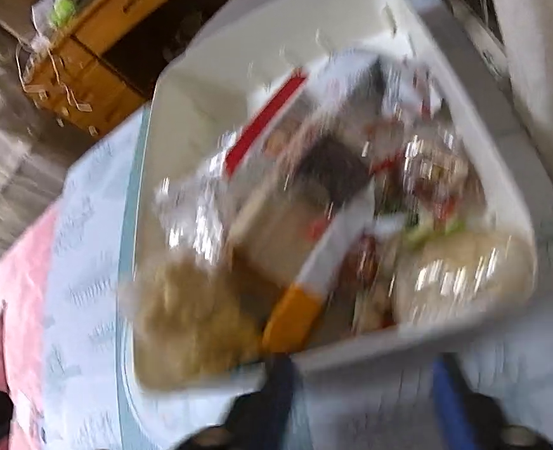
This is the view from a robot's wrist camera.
the orange-tipped packet or pixel (31,251) nearer camera - The orange-tipped packet.
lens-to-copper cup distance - Not found.
